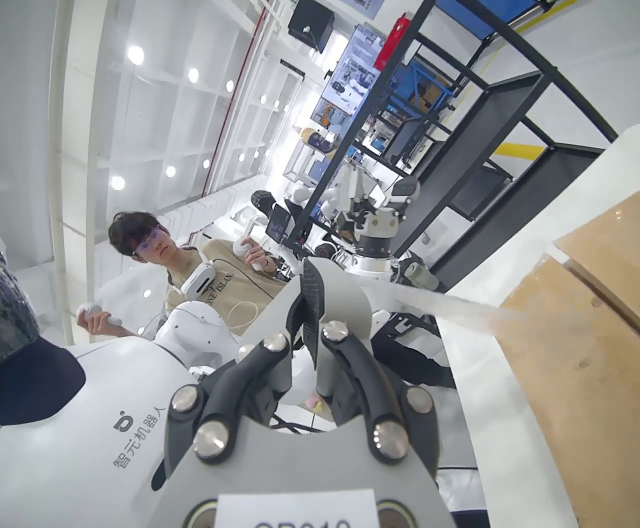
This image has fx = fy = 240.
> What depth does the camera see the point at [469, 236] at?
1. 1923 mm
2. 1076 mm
2
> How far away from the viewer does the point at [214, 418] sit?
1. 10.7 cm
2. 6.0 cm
2
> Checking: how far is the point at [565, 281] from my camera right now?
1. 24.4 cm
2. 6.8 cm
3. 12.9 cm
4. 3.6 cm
1
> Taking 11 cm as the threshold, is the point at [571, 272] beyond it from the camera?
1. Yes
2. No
1
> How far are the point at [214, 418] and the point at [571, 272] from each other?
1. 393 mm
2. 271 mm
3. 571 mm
1
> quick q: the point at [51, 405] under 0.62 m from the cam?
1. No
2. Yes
2
